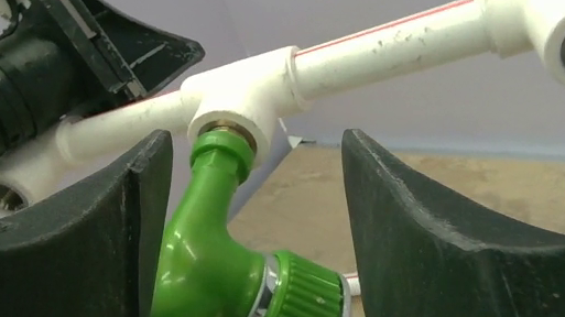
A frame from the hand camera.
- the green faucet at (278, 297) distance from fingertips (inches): 2.0
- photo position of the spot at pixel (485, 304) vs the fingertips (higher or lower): lower
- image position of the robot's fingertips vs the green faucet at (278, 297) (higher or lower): higher
